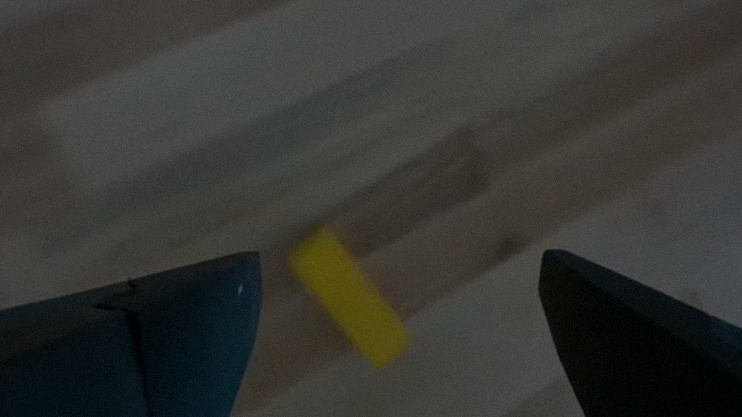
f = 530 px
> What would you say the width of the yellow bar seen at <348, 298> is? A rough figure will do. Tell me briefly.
Somewhere near 30 mm.
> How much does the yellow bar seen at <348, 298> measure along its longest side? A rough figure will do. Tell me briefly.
around 79 mm
